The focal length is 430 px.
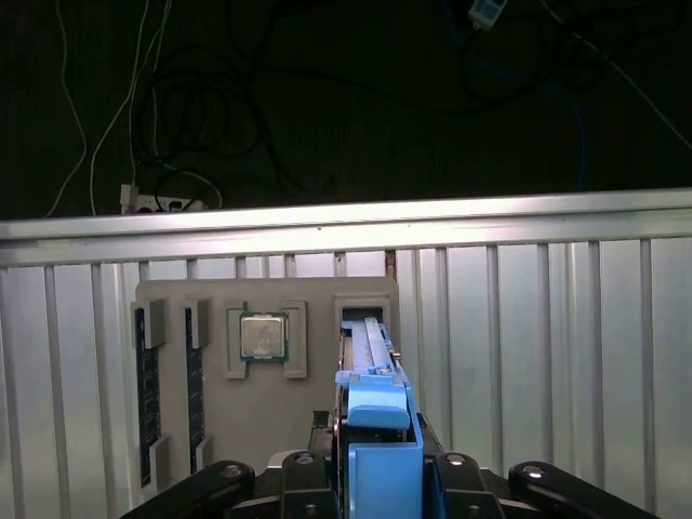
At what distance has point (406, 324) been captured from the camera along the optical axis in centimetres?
33.8

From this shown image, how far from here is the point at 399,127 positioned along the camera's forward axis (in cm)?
115.6

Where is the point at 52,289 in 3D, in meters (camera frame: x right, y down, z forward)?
(-0.240, 0.020, 0.346)

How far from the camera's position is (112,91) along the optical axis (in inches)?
46.20

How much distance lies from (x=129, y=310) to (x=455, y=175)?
986 mm

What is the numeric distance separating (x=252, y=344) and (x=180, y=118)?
1.04 metres

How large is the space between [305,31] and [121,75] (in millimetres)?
522

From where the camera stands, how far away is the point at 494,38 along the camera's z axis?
3.747ft

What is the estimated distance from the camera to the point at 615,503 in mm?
94

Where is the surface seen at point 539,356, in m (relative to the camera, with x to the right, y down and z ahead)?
(0.153, 0.072, 0.336)

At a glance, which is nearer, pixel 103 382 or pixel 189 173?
pixel 103 382

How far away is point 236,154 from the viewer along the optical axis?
116.6 cm

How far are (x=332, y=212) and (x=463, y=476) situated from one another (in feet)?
0.84

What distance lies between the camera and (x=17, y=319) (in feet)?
1.14

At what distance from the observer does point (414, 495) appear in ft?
0.37

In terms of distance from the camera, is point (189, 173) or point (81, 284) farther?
point (189, 173)

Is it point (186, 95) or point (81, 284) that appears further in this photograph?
point (186, 95)

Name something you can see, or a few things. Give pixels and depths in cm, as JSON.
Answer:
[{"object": "processor", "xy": [262, 336], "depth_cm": 32.1}, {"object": "grey parts tray", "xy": [315, 401], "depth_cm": 33.2}, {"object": "disk", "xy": [378, 415], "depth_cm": 12.0}]
